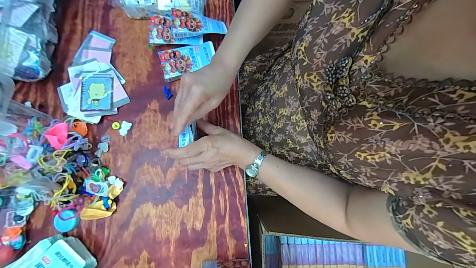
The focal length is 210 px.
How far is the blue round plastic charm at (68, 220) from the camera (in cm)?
41.1
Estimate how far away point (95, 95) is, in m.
0.452
